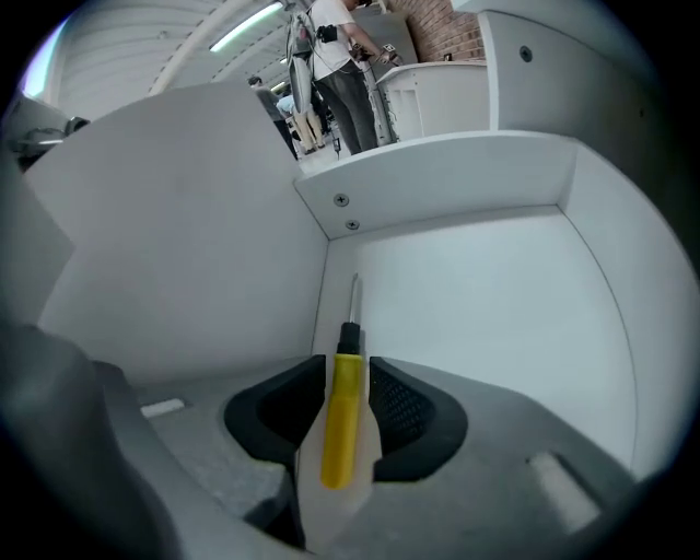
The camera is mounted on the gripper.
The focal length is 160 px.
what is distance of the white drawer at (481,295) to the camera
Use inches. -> Approx. 4.4 in.
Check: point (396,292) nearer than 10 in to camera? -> Yes.
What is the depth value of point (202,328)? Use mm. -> Approx. 73 mm.
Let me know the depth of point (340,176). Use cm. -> Approx. 13.1 cm.
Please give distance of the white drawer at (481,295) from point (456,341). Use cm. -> Approx. 4.4 cm.
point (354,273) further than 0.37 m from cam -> No.
